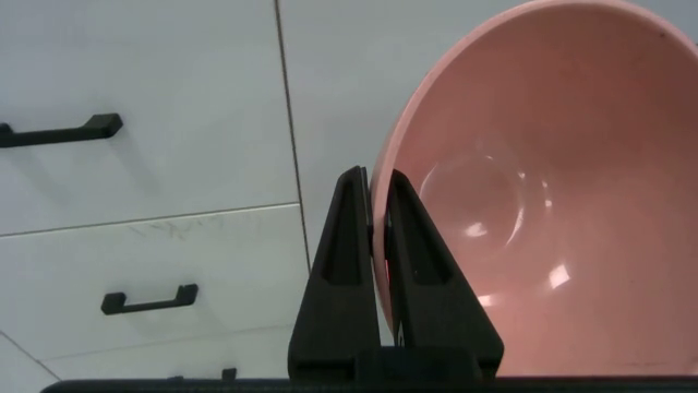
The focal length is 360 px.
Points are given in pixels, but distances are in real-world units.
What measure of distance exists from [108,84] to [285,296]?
304 mm

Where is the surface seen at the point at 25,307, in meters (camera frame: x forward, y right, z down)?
(0.413, -0.374, 0.122)

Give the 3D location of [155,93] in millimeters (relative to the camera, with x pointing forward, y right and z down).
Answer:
(283, -154, -86)

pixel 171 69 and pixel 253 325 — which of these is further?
pixel 253 325

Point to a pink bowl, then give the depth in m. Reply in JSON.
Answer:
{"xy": [546, 186], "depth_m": 0.171}

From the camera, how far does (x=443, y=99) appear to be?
0.135m

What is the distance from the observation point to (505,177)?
171 mm

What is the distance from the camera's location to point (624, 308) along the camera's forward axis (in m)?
0.152

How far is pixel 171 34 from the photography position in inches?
10.15

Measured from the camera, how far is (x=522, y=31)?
11.6cm

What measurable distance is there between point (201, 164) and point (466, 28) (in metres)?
0.255

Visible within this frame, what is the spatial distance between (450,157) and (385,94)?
168mm

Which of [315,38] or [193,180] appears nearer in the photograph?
[315,38]

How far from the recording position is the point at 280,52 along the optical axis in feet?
0.911

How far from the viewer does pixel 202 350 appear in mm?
519

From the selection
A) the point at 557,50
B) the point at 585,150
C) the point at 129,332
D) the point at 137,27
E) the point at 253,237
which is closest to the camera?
the point at 557,50

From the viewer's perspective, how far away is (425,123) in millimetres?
139
